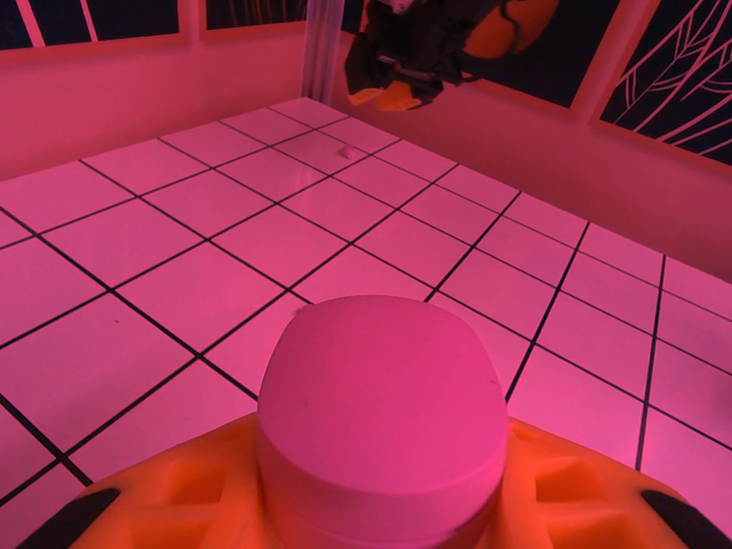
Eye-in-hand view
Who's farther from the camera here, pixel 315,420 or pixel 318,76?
pixel 318,76
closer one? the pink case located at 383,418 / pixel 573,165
the pink case located at 383,418
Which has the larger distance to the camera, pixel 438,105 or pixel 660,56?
pixel 438,105
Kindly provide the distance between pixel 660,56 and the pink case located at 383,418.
66.7 cm
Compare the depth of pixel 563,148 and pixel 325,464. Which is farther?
pixel 563,148
